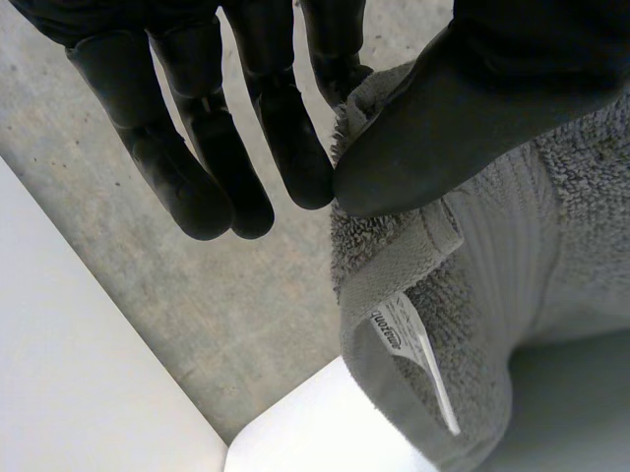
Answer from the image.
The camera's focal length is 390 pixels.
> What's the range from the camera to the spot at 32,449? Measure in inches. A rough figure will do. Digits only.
14
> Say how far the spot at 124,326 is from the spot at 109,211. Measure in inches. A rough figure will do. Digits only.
8
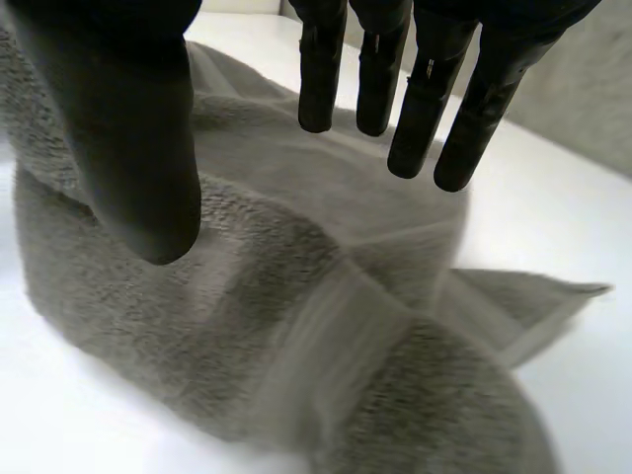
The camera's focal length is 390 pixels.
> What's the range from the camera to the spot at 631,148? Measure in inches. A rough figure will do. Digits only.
21
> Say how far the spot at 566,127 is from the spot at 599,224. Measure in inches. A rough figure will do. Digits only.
9
